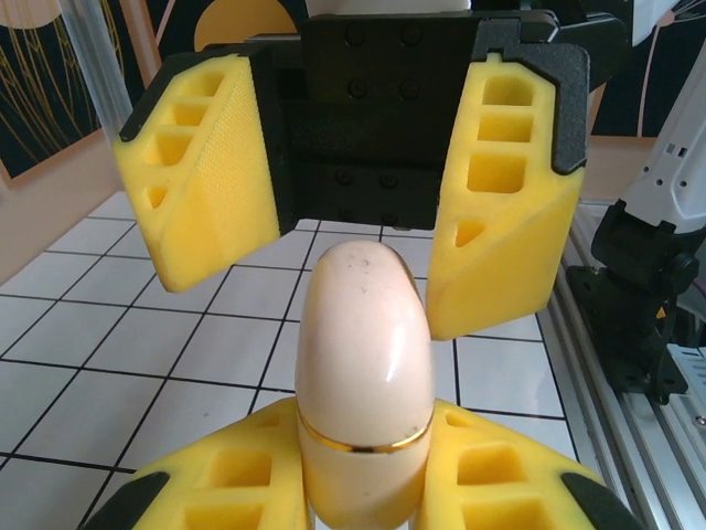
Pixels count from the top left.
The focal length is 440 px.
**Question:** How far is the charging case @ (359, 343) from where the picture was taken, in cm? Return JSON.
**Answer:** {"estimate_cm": 6.1}

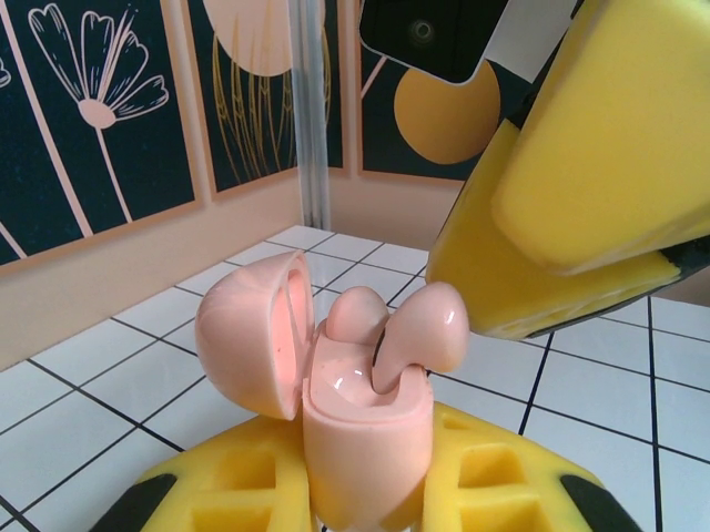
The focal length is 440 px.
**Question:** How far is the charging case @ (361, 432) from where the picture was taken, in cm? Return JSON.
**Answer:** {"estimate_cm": 5.9}

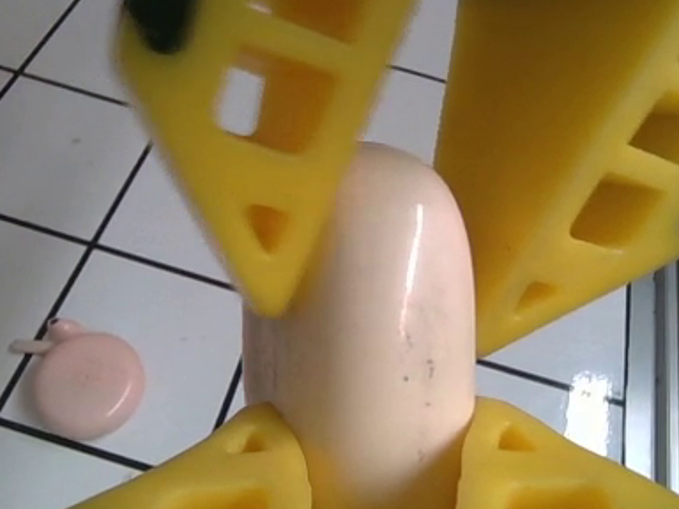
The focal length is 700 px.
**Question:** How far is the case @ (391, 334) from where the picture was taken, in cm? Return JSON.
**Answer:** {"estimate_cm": 8.1}

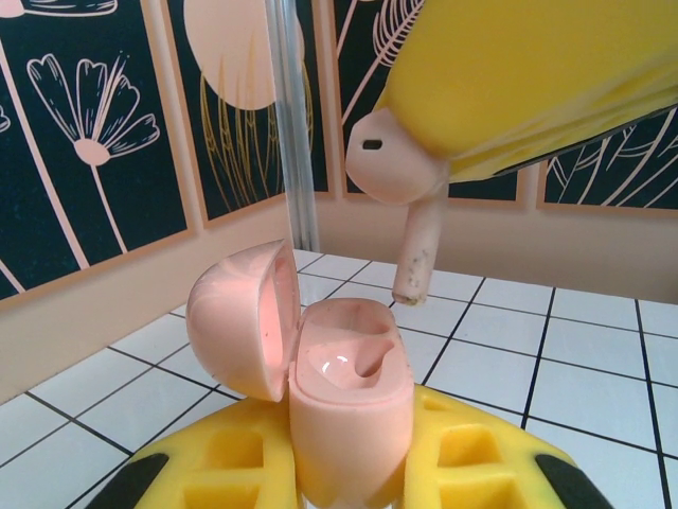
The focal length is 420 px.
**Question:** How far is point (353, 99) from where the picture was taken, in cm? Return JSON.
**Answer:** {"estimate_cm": 75.1}

